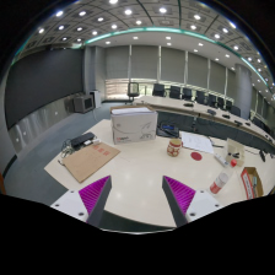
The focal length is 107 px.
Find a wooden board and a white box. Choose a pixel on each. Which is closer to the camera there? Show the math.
Wooden board: pixel (90, 160), depth ≈ 60.1 cm
White box: pixel (133, 123), depth ≈ 71.0 cm
Compare the depths: 60.1 < 71.0
Closer to the camera: wooden board
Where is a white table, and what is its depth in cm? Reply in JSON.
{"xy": [135, 166], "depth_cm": 58.5}
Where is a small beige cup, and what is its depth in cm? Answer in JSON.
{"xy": [174, 147], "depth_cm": 62.8}
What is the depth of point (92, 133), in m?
0.821
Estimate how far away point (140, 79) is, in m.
4.541
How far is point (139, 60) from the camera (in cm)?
406.5
